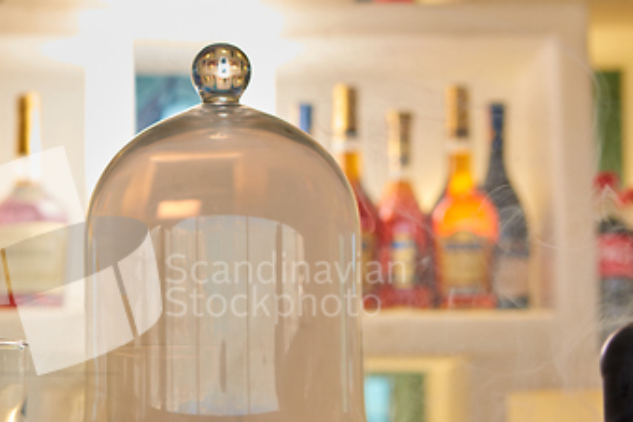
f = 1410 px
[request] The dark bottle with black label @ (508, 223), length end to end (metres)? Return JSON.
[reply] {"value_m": 0.24}
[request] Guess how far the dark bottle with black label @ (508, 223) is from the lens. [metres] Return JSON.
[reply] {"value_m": 1.69}
